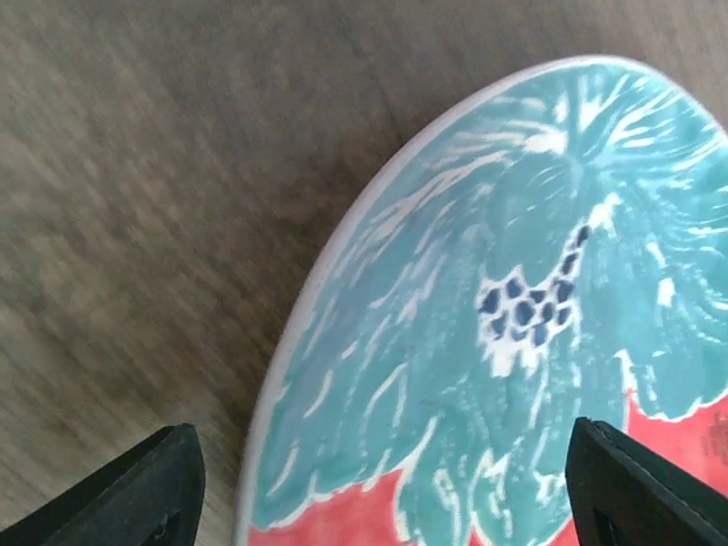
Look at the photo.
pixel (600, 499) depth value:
0.086 m
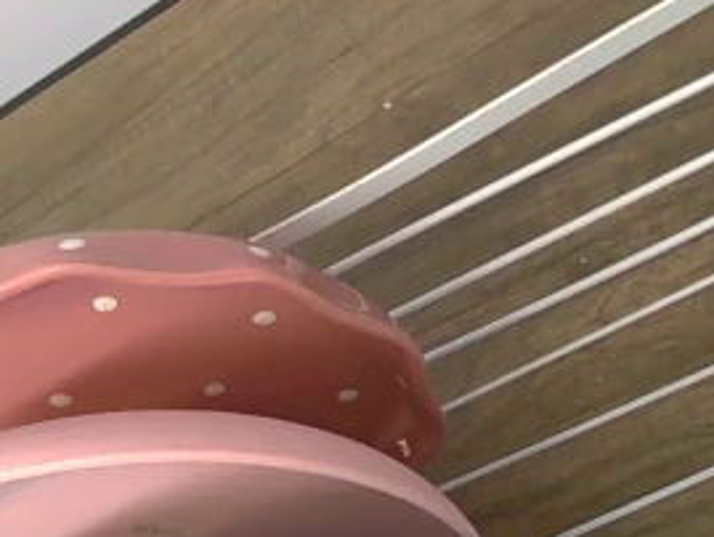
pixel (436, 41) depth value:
0.493 m
